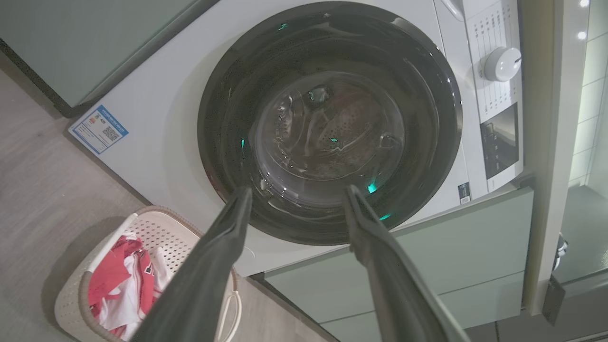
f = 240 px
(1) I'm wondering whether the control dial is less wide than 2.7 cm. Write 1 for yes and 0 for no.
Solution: 0
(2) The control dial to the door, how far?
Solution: 46.5 cm
